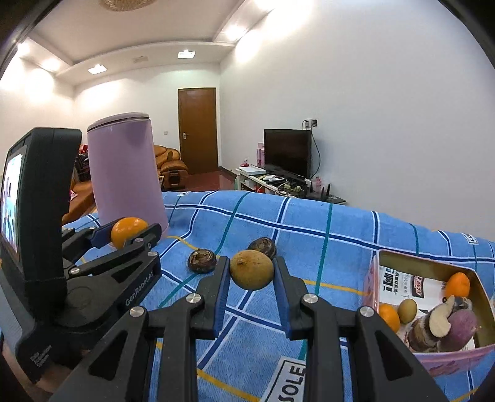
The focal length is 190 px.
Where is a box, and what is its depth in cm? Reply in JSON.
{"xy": [392, 260], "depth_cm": 19.5}
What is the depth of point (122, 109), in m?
3.088
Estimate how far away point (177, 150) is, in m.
3.944
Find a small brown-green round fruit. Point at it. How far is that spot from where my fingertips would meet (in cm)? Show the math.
Where the fingertips would meet: at (250, 265), depth: about 12.9 cm
Small brown-green round fruit: at (251, 270), depth: about 10.4 cm
Ahead = object depth - fingertip depth = 10.4 - 12.9 = -2.5 cm
Right of the fingertips: about 0.1 cm
Down from the fingertips: about -0.4 cm
Distance = sqrt(ahead^2 + right^2 + down^2) = sqrt((-2.5)^2 + 0.1^2 + (-0.4)^2) = 2.5 cm
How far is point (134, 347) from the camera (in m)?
0.044
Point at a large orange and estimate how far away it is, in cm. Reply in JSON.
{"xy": [126, 228], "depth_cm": 14.9}
